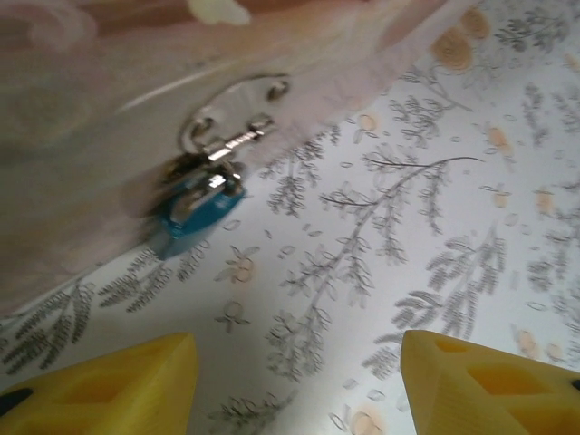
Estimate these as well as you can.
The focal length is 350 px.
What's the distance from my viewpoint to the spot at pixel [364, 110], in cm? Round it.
It's about 17 cm away.
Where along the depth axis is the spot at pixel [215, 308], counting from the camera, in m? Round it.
Its depth is about 0.12 m.
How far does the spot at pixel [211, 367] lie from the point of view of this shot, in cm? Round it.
Around 11 cm.
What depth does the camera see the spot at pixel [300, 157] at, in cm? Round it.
15 cm or so.
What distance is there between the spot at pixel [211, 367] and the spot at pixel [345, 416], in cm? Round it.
Roughly 5 cm in a straight line.
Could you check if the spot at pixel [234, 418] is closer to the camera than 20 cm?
Yes.
